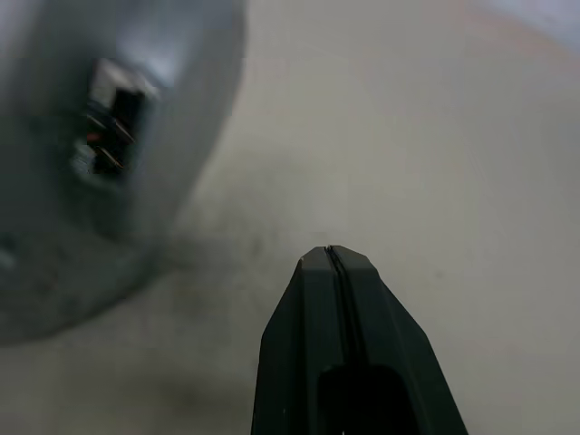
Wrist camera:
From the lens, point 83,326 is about 4.3 inches away.
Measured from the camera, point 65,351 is 4.1 inches away.
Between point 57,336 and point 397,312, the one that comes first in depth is point 397,312.
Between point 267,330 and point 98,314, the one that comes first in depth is point 267,330.
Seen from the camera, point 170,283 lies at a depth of 5.0 inches.
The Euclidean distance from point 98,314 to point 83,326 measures 0.2 inches.
